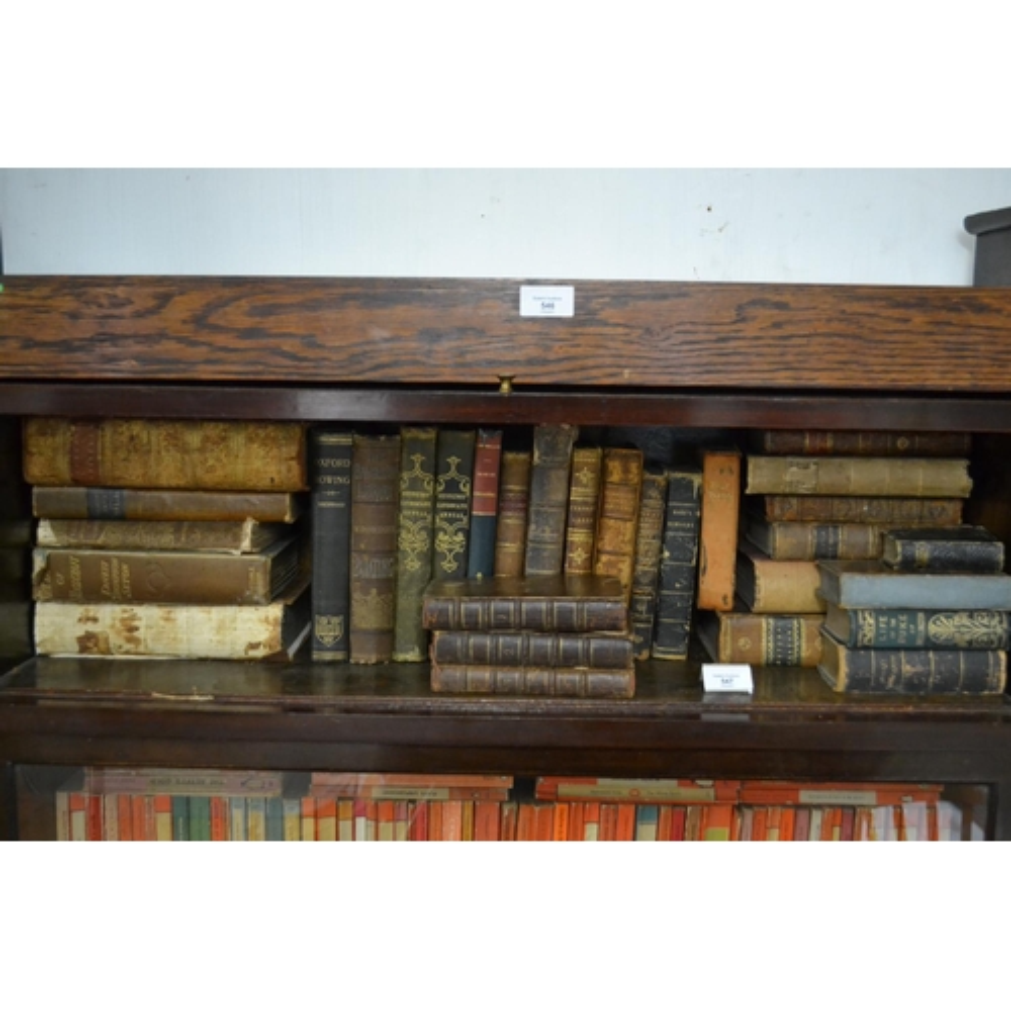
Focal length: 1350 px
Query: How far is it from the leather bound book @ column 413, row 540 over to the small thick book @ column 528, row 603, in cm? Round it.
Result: 12 centimeters
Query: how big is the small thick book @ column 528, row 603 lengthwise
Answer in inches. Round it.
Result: 6 inches
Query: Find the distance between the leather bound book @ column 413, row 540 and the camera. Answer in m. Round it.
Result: 1.11 meters
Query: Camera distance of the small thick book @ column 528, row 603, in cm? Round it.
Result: 105 centimeters
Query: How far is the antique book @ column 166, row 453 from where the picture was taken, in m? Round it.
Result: 1.08 meters
